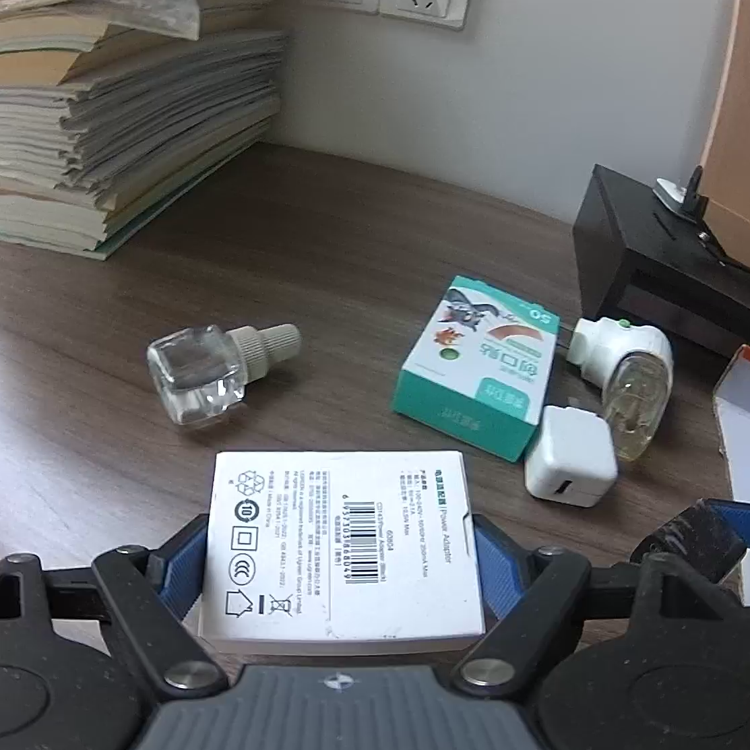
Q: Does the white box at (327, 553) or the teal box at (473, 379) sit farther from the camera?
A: The teal box is the farther one.
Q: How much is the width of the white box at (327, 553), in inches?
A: Best guess: 2.8 inches.
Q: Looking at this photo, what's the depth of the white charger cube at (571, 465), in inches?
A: Roughly 8.4 inches.
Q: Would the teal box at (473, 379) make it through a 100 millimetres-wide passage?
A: Yes
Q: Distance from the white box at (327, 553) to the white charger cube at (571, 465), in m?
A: Close to 0.137 metres.
